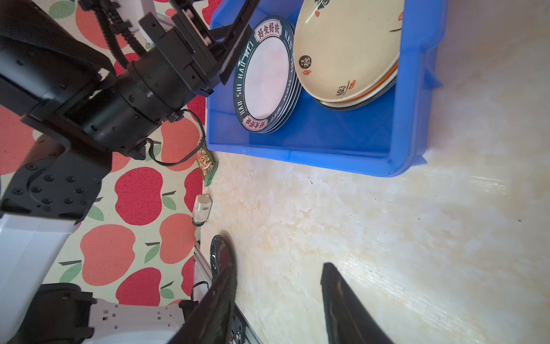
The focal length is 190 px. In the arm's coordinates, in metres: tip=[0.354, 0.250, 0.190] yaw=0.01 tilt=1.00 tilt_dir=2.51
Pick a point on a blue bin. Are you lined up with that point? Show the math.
Blue bin: pixel (371, 140)
Spot straight below the gripper: (404, 221)
Error right in the image ≈ -0.029 m
Error up in the image ≈ 0.085 m
Image right, in the arm's axes = (cos(yaw), sin(yaw)) = (cos(0.01), sin(0.01)) = (1.000, 0.010)
Image up, in the arm's axes = (-sin(yaw), cos(yaw)) = (-0.010, 1.000)
Move = error right × image right + error up × image up = -0.029 × (1.000, 0.010) + 0.085 × (-0.010, 1.000) = (-0.030, 0.085) m
Target = tip + move = (0.354, 0.250) + (-0.030, 0.085) = (0.324, 0.335) m
Distance to move = √((-0.030)² + 0.085²) = 0.090 m
Lined up (within 0.02 m)? 0.090 ≥ 0.02, so no
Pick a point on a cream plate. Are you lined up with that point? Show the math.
Cream plate: pixel (348, 32)
Spot straight below the gripper: (404, 221)
Error right in the image ≈ -0.040 m
Error up in the image ≈ 0.205 m
Image right, in the arm's axes = (cos(yaw), sin(yaw)) = (cos(0.01), sin(0.01)) = (1.000, 0.010)
Image up, in the arm's axes = (-sin(yaw), cos(yaw)) = (-0.010, 1.000)
Move = error right × image right + error up × image up = -0.040 × (1.000, 0.010) + 0.205 × (-0.010, 1.000) = (-0.042, 0.205) m
Target = tip + move = (0.354, 0.250) + (-0.042, 0.205) = (0.312, 0.455) m
Distance to move = √((-0.042)² + 0.205²) = 0.209 m
Lined up (within 0.02 m)? 0.209 ≥ 0.02, so no
